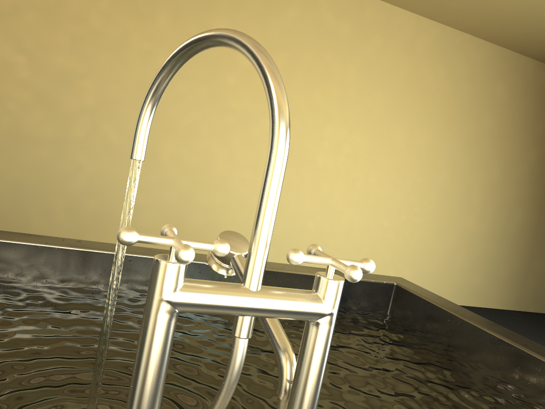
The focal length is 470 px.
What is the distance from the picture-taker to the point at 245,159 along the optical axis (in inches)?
154

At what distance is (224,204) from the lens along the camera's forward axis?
3.90 meters

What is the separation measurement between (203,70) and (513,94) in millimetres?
3231

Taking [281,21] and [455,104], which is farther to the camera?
[455,104]

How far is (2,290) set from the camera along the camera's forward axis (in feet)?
3.82

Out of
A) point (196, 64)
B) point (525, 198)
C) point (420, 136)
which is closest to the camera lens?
point (196, 64)

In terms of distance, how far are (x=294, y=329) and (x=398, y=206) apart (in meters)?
3.44

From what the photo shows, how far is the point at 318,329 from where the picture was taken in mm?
471

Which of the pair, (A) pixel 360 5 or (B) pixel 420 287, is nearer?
(B) pixel 420 287

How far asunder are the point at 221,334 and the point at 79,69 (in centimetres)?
282

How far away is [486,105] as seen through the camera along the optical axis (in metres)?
4.74

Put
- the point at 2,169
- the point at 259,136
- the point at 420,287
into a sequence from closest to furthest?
1. the point at 420,287
2. the point at 2,169
3. the point at 259,136

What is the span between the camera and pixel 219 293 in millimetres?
428

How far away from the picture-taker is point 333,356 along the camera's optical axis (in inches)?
46.4

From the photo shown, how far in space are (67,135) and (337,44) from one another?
2306 mm

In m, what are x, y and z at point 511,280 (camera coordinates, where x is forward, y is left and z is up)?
(5.21, -2.63, -0.92)

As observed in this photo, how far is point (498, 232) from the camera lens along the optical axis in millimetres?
5042

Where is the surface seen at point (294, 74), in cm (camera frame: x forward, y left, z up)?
(396, -19, 103)

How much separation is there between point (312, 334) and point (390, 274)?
4.33 meters

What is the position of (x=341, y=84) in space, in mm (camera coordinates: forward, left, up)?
(4129, -608, 987)

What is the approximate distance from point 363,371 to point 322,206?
3.14 meters

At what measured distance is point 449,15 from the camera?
13.7 feet

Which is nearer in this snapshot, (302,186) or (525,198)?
(302,186)
